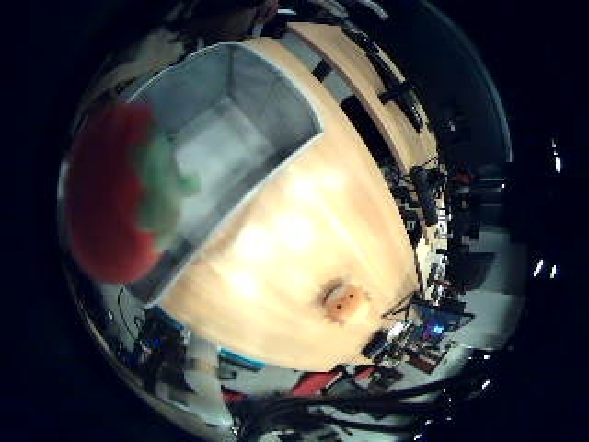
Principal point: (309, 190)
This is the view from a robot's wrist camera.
Point column 429, row 214 sits 0.46 meters from the camera.
Point column 219, row 150 sits 0.25 meters from the camera.
Point column 411, row 220 sits 1.04 meters from the camera.
Point column 205, row 179 sits 0.24 meters from the camera.
